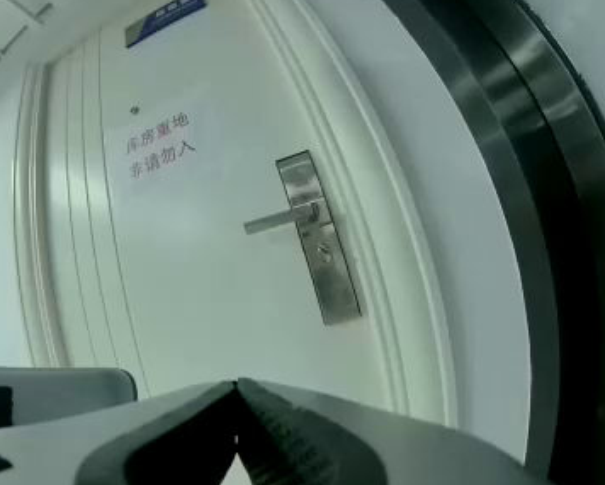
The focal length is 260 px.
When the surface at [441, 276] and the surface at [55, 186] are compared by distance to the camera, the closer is the surface at [441, 276].
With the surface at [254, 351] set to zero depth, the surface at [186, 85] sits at nine centimetres.
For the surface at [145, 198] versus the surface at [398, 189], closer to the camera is the surface at [398, 189].
